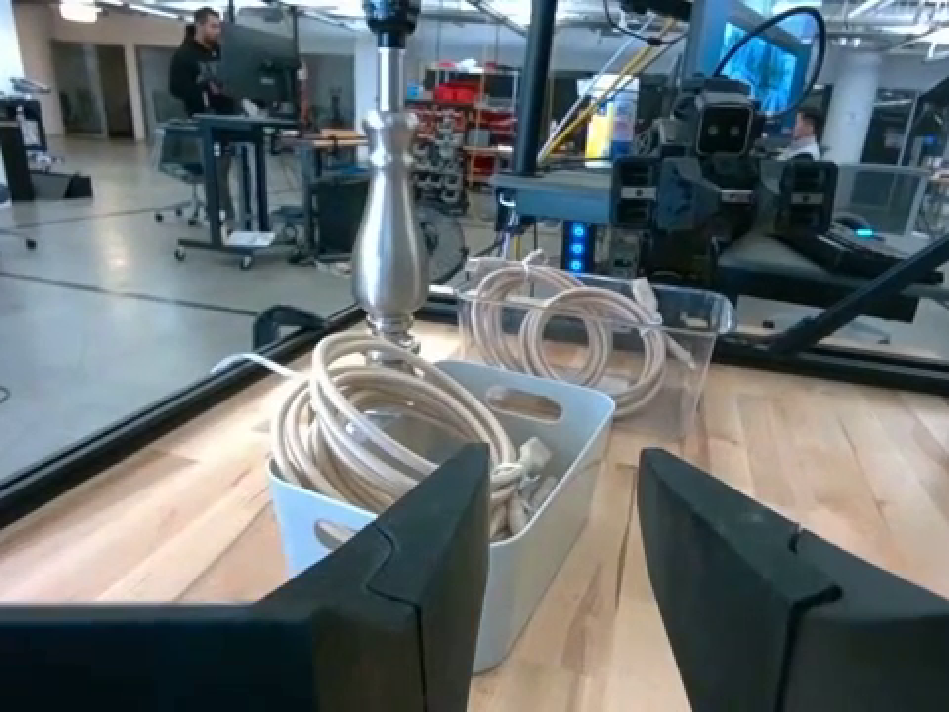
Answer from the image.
How far would the fingers have to move in a straight line to touch the white bin located at (526, 556)?
0.196 m
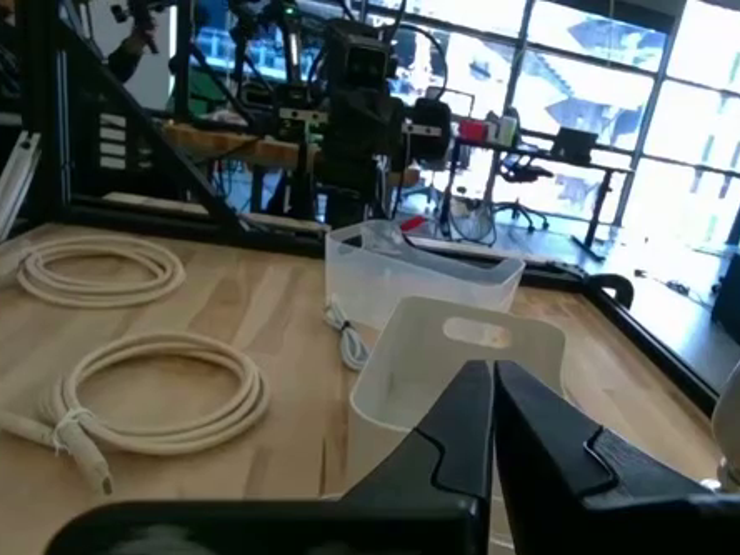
How far would the fingers have to move in a straight line to touch the white bin located at (419, 357)?
0.338 m
